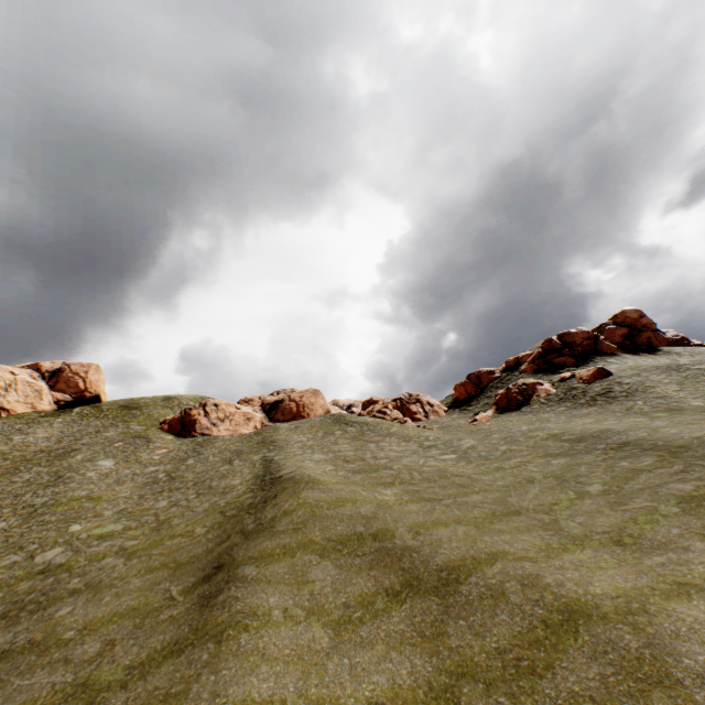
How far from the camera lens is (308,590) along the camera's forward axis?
36.5ft

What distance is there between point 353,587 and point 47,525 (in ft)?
75.0

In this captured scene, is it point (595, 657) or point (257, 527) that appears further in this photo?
point (257, 527)

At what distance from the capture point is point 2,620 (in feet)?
44.7

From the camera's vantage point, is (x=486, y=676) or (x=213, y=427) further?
(x=213, y=427)

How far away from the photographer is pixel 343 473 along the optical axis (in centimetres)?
2273

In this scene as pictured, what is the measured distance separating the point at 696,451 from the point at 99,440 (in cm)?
5677

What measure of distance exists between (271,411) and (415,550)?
45.3m

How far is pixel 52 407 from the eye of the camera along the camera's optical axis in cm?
6156

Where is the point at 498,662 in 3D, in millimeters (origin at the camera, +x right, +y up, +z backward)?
(3133, -6656, -7566)

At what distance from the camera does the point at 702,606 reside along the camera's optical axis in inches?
308

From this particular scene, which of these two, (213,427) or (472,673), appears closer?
(472,673)

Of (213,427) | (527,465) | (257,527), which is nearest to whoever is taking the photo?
(257,527)

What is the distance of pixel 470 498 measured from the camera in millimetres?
16844

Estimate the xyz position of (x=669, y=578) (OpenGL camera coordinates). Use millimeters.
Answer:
(8072, -5770, -8984)

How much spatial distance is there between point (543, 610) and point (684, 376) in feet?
107

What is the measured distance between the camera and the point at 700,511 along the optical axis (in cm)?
1166

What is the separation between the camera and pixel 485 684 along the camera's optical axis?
719 centimetres

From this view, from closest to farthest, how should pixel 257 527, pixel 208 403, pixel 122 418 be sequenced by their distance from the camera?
pixel 257 527, pixel 208 403, pixel 122 418

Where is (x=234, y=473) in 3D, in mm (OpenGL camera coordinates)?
(-9511, -9688, -28312)

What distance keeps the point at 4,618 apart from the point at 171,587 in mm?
6957

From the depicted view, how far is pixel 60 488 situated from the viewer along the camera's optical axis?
2861 centimetres

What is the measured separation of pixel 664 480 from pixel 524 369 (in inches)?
1378
